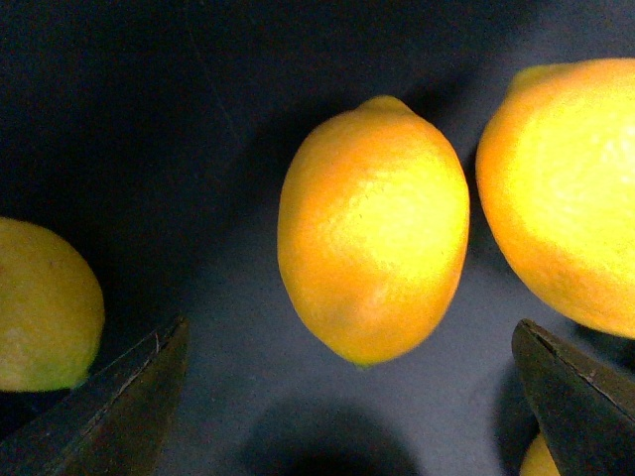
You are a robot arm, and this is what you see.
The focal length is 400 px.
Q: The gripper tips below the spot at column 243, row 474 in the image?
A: No.
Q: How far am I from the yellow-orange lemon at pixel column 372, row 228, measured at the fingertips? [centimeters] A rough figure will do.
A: 3 cm, roughly.
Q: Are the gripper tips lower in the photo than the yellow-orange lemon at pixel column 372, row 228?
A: Yes.
